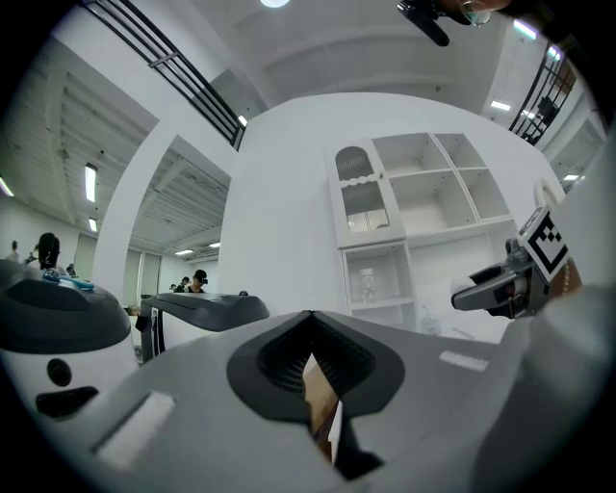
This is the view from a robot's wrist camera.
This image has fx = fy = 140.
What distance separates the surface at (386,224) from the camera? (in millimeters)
The depth is 571 mm.
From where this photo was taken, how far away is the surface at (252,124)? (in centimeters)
Approximately 172 cm.
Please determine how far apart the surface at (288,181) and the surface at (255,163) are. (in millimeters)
About 581 mm, straight-line.
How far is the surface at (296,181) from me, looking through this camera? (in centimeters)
Depth: 108 cm.
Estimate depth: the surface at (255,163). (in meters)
Depth: 1.36 m.
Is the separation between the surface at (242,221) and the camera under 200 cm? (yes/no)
yes
